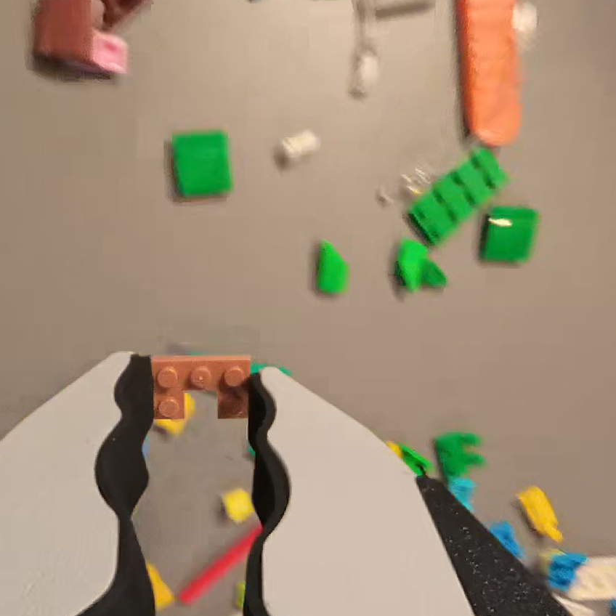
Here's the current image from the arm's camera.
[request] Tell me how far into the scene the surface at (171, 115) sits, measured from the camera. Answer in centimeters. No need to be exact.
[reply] ~18 cm
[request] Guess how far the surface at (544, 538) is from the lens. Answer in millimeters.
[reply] ~237 mm
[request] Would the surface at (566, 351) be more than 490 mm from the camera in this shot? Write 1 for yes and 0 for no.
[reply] 0
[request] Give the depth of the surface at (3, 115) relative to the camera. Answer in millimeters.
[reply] ~167 mm
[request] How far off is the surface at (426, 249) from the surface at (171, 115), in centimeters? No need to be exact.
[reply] ~9 cm
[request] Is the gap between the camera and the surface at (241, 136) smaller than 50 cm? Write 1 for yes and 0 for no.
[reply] 1
